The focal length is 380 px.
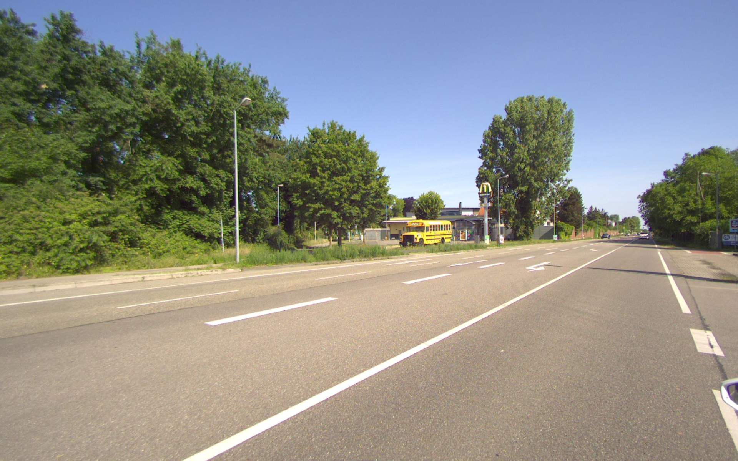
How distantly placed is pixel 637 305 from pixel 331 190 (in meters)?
20.5

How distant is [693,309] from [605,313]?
77.2 inches

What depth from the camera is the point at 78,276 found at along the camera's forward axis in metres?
12.8

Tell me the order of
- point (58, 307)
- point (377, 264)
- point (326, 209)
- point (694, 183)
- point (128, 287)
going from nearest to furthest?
point (58, 307)
point (128, 287)
point (377, 264)
point (326, 209)
point (694, 183)

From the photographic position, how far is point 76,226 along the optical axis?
1564cm

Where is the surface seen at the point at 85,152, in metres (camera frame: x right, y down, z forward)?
(-16.79, -4.57, 22.19)

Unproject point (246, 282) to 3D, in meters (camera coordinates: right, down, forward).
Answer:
(-3.69, 1.40, 11.11)

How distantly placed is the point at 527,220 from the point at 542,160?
1128 cm

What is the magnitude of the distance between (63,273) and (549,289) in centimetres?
1697

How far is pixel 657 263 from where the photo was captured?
1729cm

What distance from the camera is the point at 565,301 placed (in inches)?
309

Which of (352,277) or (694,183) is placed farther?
(694,183)

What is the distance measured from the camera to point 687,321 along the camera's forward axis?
245 inches

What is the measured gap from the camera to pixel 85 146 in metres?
22.3

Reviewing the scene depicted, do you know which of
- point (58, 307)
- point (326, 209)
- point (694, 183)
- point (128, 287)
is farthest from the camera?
point (694, 183)

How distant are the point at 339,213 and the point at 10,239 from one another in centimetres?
1711

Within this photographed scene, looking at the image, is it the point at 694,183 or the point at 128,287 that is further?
the point at 694,183

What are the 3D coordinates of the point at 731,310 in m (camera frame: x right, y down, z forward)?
(6.99, 1.44, 7.35)

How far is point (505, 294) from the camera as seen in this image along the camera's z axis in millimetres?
8660

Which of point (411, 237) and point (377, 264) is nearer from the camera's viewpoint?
point (377, 264)

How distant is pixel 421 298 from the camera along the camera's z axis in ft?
26.3

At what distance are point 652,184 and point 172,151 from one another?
58.2 metres

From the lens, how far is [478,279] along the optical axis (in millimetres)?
11016
